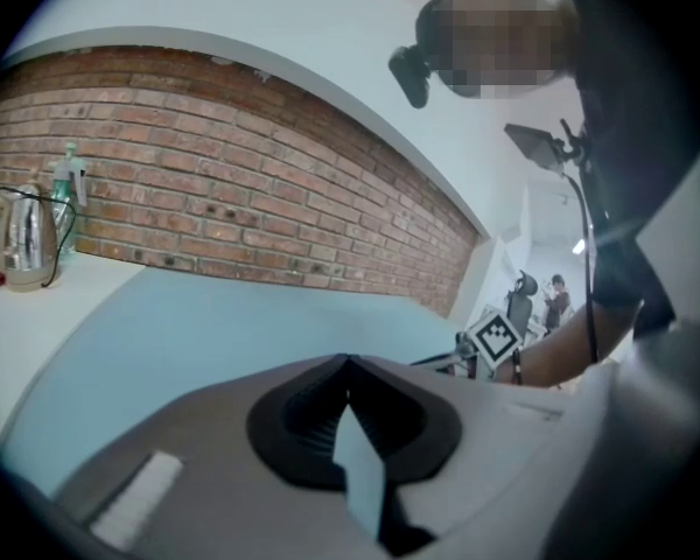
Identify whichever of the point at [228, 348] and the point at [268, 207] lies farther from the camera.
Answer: the point at [268, 207]
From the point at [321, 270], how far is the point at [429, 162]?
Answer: 633 millimetres
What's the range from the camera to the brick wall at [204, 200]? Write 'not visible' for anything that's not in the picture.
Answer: 387 millimetres
